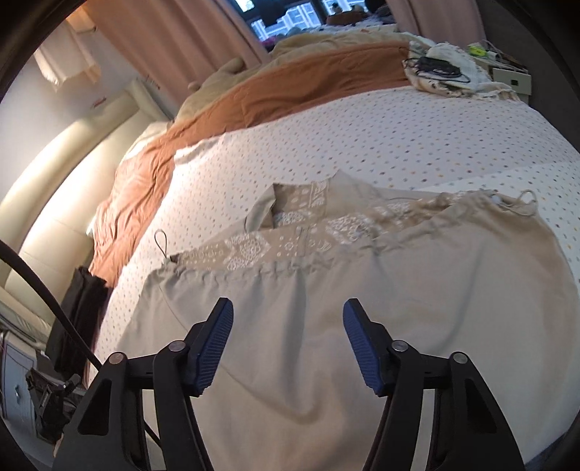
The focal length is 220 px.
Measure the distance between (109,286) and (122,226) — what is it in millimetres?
349

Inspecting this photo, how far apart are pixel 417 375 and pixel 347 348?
188mm

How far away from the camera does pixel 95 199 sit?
2.942ft

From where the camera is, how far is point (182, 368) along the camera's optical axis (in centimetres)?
6.9

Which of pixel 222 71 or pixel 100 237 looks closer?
pixel 100 237

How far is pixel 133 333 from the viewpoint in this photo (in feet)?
1.196

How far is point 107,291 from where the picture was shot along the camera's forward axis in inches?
20.47

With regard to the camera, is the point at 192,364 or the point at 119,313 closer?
the point at 192,364

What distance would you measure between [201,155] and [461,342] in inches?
36.96

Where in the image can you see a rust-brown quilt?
(290, 90)

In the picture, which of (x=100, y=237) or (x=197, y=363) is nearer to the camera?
(x=197, y=363)

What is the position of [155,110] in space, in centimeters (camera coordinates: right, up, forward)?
(-101.8, 105.9, 136.2)

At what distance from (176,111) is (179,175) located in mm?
1101

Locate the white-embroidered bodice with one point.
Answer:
(308, 232)

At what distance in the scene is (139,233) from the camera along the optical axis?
69.6 cm

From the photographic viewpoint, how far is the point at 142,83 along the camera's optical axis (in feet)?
4.004

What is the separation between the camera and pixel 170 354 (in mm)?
70

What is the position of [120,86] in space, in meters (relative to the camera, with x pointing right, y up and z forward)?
(-1.287, 1.238, 1.106)

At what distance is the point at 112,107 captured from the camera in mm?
1045
